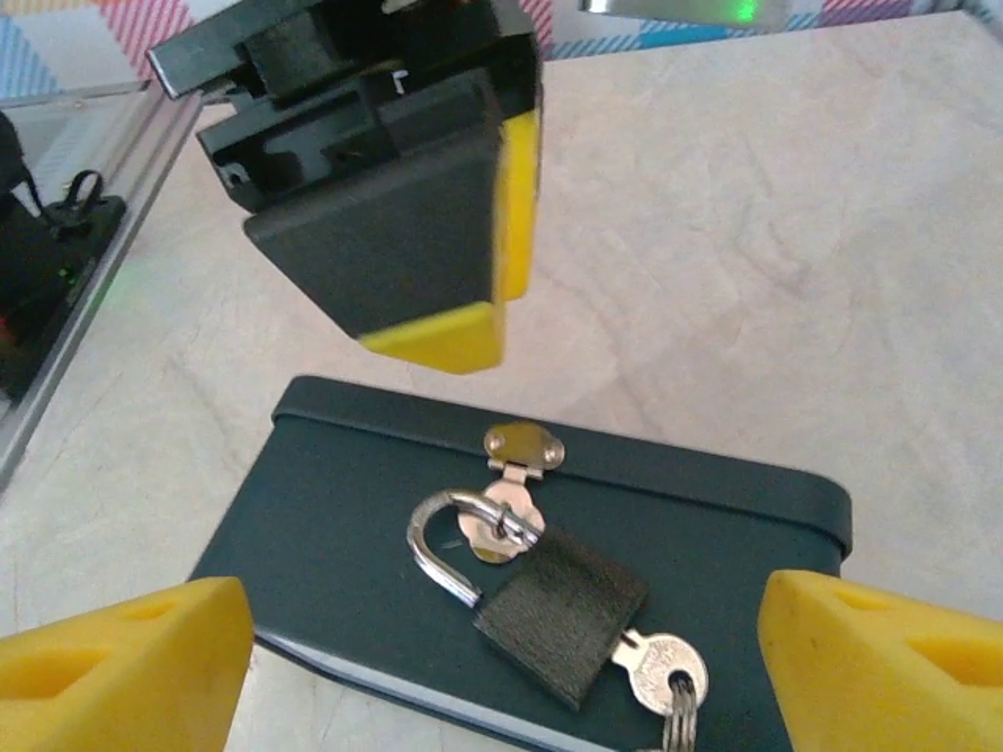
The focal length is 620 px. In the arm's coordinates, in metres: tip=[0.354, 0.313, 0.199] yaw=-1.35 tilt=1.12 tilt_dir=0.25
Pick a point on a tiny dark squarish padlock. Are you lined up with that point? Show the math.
Tiny dark squarish padlock: at (558, 605)
Where the gripper would land if it went straight down: (517, 687)
Offset right in the picture: about 0.011 m
Offset up in the picture: about 0.015 m
Picture right, in the arm's axes = (cos(yaw), sin(yaw)) = (cos(-1.35), sin(-1.35)) = (0.219, -0.976)
Picture up, in the arm's axes = (-sin(yaw), cos(yaw)) = (0.976, 0.219)
Move = offset right * picture right + offset up * picture up = 0.011 * (0.219, -0.976) + 0.015 * (0.976, 0.219) = (0.017, -0.007) m
New position = tip + move = (0.354, 0.313) + (0.017, -0.007) = (0.371, 0.306) m
Distance to move = sqrt(0.017^2 + (-0.007)^2) = 0.018 m
Lined up (within 0.02 m)? 0.018 < 0.02, so yes
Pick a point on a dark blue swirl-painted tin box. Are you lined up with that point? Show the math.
Dark blue swirl-painted tin box: at (314, 535)
Where the gripper would land if it went straight down: (517, 687)
Offset right in the picture: about -0.054 m
Offset up in the picture: about 0.040 m
Picture right, in the arm's axes = (cos(yaw), sin(yaw)) = (cos(-1.35), sin(-1.35)) = (0.219, -0.976)
Picture up, in the arm's axes = (-sin(yaw), cos(yaw)) = (0.976, 0.219)
Move = offset right * picture right + offset up * picture up = -0.054 * (0.219, -0.976) + 0.040 * (0.976, 0.219) = (0.027, 0.061) m
New position = tip + move = (0.354, 0.313) + (0.027, 0.061) = (0.381, 0.374) m
Distance to move = sqrt(0.027^2 + 0.061^2) = 0.067 m
Lined up (within 0.02 m)? 0.067 >= 0.02, so no
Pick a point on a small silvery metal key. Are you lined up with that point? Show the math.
Small silvery metal key: at (659, 666)
Where the gripper would land if it went straight down: (517, 687)
Offset right in the picture: about 0.031 m
Offset up in the picture: about 0.003 m
Picture right, in the arm's axes = (cos(yaw), sin(yaw)) = (cos(-1.35), sin(-1.35)) = (0.219, -0.976)
Picture up, in the arm's axes = (-sin(yaw), cos(yaw)) = (0.976, 0.219)
Move = offset right * picture right + offset up * picture up = 0.031 * (0.219, -0.976) + 0.003 * (0.976, 0.219) = (0.010, -0.030) m
New position = tip + move = (0.354, 0.313) + (0.010, -0.030) = (0.364, 0.283) m
Distance to move = sqrt(0.010^2 + (-0.030)^2) = 0.032 m
Lined up (within 0.02 m)? 0.032 >= 0.02, so no
